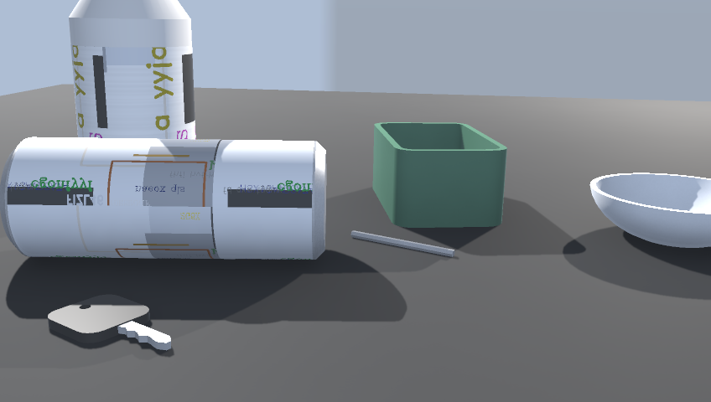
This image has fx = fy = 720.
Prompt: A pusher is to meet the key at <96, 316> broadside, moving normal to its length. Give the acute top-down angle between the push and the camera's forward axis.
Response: 36°

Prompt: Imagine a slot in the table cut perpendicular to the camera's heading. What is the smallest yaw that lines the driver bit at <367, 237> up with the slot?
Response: 31°

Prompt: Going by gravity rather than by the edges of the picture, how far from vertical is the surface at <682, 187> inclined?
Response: 25°

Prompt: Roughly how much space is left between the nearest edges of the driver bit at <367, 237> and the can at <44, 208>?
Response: 2.0 cm

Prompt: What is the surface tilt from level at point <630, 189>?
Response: 60°

